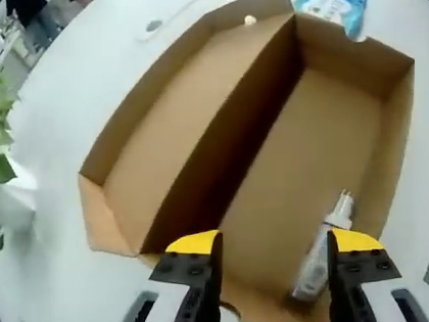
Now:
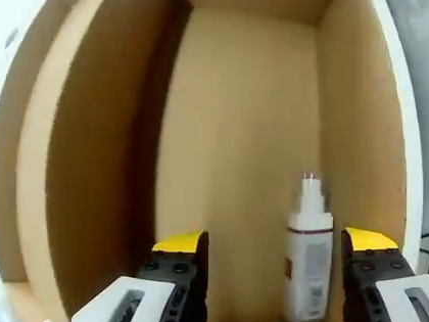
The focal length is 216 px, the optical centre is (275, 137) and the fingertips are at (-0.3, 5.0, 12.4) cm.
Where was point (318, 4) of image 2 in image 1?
[387, 86]
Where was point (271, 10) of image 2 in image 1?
[356, 82]
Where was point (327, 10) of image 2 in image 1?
[392, 92]
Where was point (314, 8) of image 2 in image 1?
[384, 88]
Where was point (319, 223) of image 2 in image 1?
[342, 224]
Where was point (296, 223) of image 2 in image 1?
[328, 218]
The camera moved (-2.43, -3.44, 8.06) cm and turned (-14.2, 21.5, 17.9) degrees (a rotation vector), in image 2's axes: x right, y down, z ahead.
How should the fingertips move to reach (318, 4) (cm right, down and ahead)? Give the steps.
Same point in image 1: (387, 86)
Lens distortion: too large to triangulate
Depth ≈ 16.9 cm
Right of the camera ≈ 3.9 cm
Down from the camera ≈ -12.2 cm
Offset = (right, down, depth) - fingertips = (3.9, -12.2, 16.9) - (-0.3, 5.0, 12.4) = (4.2, -17.2, 4.5) cm
Between the fingers? no
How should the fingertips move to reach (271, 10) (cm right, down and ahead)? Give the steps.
Same point in image 1: (356, 82)
Lens distortion: too large to triangulate
Depth ≈ 18.2 cm
Right of the camera ≈ -0.4 cm
Down from the camera ≈ -12.1 cm
Offset = (right, down, depth) - fingertips = (-0.4, -12.1, 18.2) - (-0.3, 5.0, 12.4) = (-0.1, -17.1, 5.8) cm
Between the fingers? no
